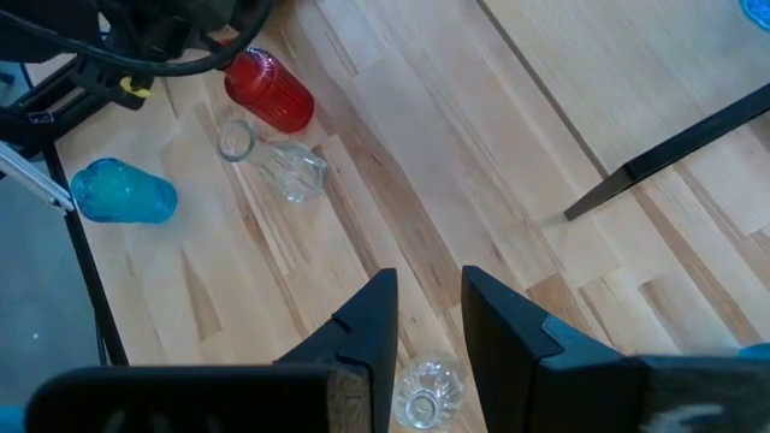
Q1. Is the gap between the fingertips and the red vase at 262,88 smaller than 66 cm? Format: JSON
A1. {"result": true}

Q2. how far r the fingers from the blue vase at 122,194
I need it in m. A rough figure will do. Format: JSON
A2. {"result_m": 0.43}

